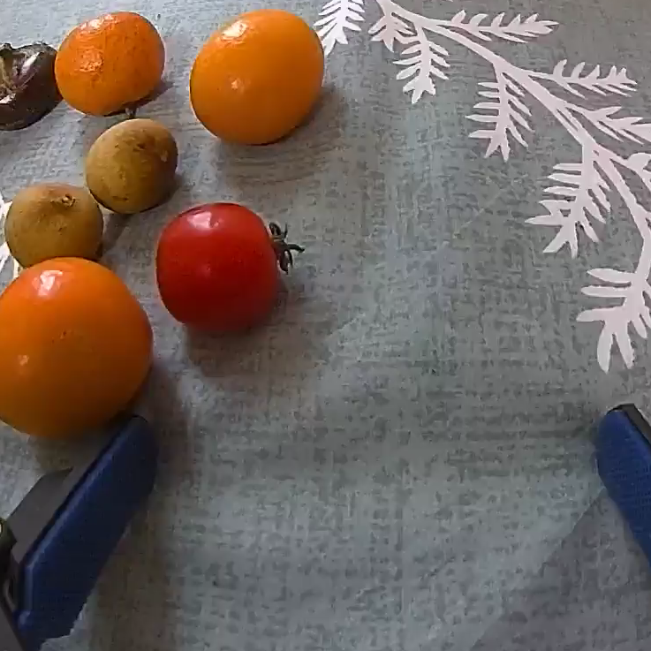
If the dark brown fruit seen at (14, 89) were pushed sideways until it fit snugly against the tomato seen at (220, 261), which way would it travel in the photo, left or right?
right
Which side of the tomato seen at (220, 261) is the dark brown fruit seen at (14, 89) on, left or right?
left
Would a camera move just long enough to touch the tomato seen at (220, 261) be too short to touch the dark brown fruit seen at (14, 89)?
yes
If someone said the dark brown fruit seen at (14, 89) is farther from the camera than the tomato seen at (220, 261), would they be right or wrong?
right
